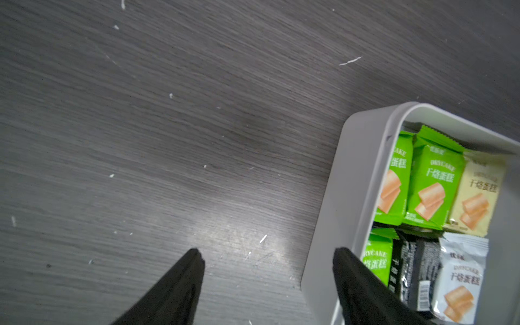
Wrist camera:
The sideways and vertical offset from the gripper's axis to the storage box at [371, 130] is 0.080 m to the right and 0.045 m up.
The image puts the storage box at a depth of 0.133 m.
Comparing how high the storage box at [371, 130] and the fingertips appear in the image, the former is higher.
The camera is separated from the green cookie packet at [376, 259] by 0.146 m.
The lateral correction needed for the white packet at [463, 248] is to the right.
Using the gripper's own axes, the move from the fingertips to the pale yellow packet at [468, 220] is 0.188 m to the right, 0.034 m down and 0.060 m forward.
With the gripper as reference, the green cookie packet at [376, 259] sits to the right.
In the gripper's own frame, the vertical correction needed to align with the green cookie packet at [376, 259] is 0.046 m down.
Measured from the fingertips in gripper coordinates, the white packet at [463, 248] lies 0.190 m to the right, 0.061 m down and 0.054 m forward.
